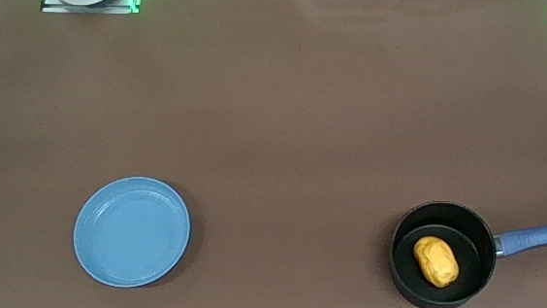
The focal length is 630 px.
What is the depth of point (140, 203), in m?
1.12
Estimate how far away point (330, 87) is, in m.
1.20
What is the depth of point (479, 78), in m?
1.21
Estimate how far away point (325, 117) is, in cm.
118.2
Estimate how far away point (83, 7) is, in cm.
125.8
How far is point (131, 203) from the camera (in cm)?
111.9
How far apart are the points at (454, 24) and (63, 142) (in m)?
0.78
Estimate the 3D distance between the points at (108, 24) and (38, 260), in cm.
48.4
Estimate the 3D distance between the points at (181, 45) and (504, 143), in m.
0.65
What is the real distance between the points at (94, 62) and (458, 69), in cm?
69.9
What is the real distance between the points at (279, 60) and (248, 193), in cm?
27.9
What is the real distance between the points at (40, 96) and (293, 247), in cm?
56.7
